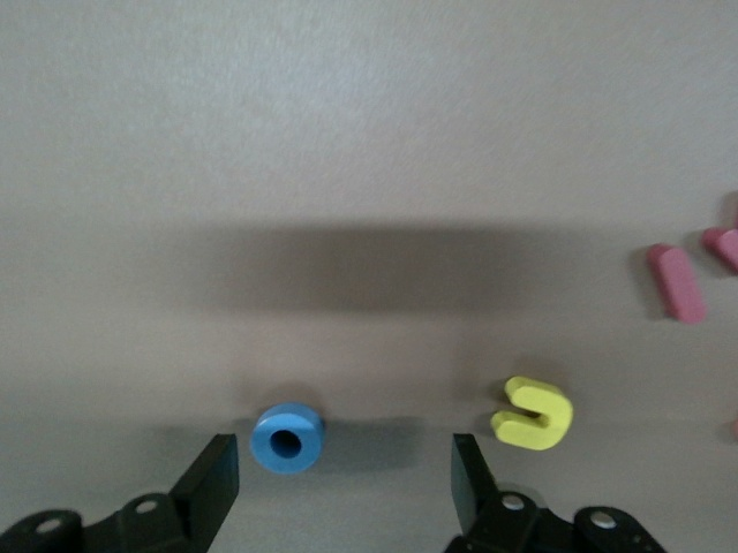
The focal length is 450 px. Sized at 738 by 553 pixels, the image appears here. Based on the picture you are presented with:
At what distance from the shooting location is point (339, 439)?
6.43 inches

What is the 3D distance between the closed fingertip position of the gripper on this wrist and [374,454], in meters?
0.011

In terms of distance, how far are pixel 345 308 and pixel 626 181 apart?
10.1cm

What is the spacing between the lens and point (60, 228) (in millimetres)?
142

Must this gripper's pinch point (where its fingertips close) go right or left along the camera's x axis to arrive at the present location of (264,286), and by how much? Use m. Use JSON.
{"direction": "left", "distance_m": 0.025}

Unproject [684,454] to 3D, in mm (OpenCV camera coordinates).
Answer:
(119, 66, 170)

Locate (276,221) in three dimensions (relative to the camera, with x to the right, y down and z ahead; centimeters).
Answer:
(-3.1, -1.9, 14.3)

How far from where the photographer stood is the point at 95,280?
0.480 ft

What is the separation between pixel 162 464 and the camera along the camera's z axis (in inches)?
6.45

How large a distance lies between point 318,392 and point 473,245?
74mm

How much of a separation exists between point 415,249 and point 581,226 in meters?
0.055

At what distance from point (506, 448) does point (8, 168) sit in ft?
0.630

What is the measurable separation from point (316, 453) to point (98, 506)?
0.088m

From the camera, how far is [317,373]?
157 mm

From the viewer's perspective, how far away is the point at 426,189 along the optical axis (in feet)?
0.467

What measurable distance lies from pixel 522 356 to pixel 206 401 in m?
0.113

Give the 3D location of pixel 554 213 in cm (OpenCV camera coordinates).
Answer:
(5.9, -2.2, 14.6)

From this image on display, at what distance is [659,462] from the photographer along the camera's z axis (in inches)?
6.70

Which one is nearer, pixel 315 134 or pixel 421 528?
pixel 315 134

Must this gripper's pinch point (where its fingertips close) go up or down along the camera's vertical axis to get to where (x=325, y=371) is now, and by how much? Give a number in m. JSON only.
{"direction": "up", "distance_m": 0.031}

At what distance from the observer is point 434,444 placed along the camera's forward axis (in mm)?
165

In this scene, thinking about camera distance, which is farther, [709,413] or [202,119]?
[709,413]

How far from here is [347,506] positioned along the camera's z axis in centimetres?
17.1

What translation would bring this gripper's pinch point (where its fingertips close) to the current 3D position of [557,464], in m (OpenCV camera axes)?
(0.081, 0.008, 0.005)
